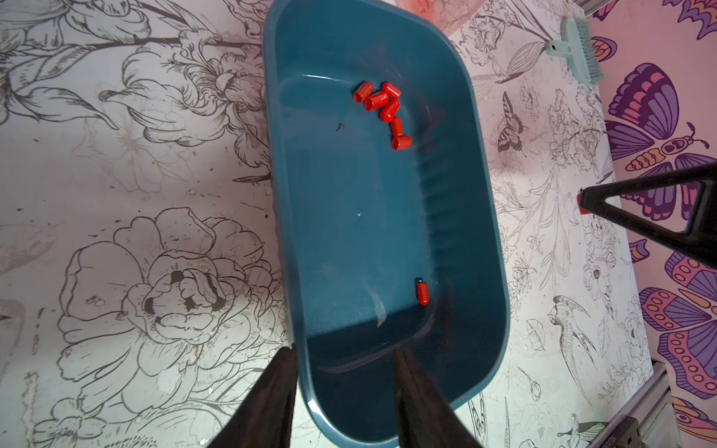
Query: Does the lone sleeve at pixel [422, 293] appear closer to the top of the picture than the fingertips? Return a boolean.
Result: true
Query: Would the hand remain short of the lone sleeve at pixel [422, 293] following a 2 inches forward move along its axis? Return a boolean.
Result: true
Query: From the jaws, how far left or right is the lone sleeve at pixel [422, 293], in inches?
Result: 3 inches to the right
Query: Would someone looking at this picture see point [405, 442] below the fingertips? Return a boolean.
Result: true
